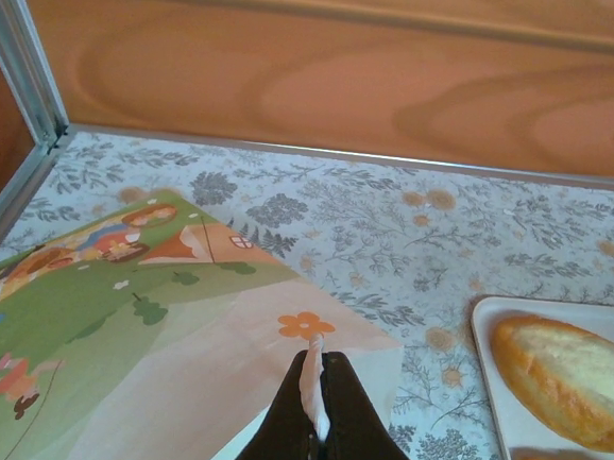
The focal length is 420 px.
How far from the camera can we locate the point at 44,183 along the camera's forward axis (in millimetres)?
503

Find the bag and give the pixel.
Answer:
[163,336]

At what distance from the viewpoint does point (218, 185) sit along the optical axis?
52.8 centimetres

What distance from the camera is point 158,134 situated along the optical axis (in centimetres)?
58.8

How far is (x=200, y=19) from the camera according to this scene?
499mm

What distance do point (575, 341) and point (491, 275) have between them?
0.13 metres

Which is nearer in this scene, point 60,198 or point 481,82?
point 60,198

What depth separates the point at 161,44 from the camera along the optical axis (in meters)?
0.52

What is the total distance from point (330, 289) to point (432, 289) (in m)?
0.11

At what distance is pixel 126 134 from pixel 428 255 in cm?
43.7

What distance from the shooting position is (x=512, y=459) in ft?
1.12

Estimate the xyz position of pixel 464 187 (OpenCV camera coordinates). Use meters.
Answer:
(0.222, -0.060, 0.578)

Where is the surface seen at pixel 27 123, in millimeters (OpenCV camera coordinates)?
(-378, -144, 558)

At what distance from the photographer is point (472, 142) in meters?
0.62

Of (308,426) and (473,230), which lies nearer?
(308,426)

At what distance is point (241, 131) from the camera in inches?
24.08

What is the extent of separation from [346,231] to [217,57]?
0.915 feet
